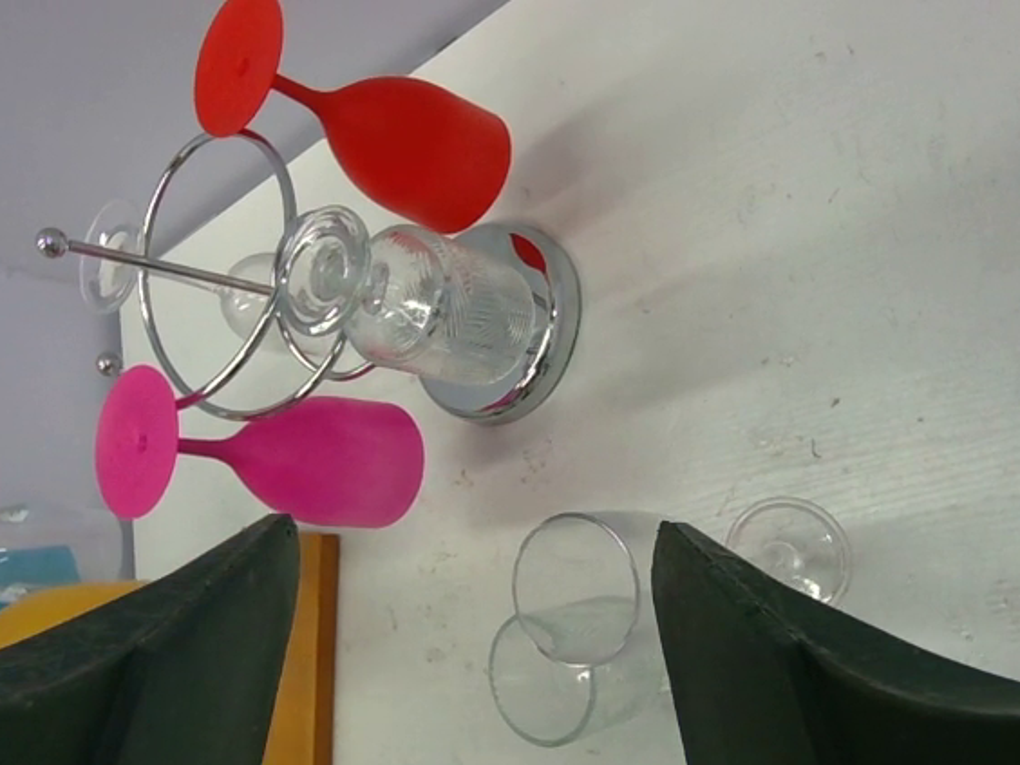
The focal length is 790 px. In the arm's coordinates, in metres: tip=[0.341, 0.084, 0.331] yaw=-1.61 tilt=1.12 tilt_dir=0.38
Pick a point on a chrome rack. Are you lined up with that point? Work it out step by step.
Chrome rack: at (550, 342)
Going straight down, the gripper lands at: (898, 515)
Error right in the image ≈ -0.207 m
Error up in the image ≈ 0.115 m
Image right, in the arm's axes = (cos(yaw), sin(yaw)) = (cos(-1.61), sin(-1.61)) = (-0.039, -0.999)
Image up, in the arm's axes = (-sin(yaw), cos(yaw)) = (0.999, -0.039)
Move = error right × image right + error up × image up = -0.207 × (-0.039, -0.999) + 0.115 × (0.999, -0.039) = (0.123, 0.202) m
Goal = tip + move = (0.341, 0.084) + (0.123, 0.202) = (0.464, 0.286) m
Length of the move = √(0.123² + 0.202²) = 0.237 m
Lined up (within 0.02 m)? 0.237 ≥ 0.02, so no
